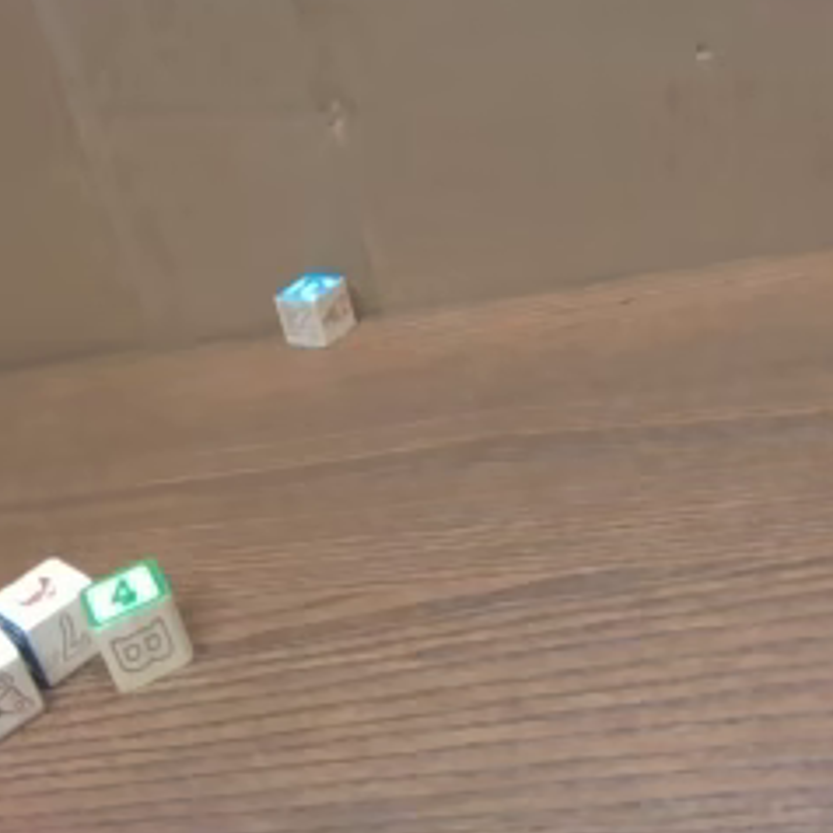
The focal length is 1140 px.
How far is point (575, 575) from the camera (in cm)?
40.2
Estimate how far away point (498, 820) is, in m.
0.316
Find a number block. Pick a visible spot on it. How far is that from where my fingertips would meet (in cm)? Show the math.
Where the fingertips would meet: pixel (404, 776), depth: about 9.5 cm
Number block: pixel (131, 610), depth: about 39.6 cm
Ahead = object depth - fingertip depth = 39.6 - 9.5 = 30.1 cm
Right of the fingertips: about -9.6 cm
Down from the fingertips: about 5.3 cm
Total distance = sqrt(ahead^2 + right^2 + down^2) = sqrt(30.1^2 + (-9.6)^2 + 5.3^2) = 32.0 cm
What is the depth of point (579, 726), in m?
0.339
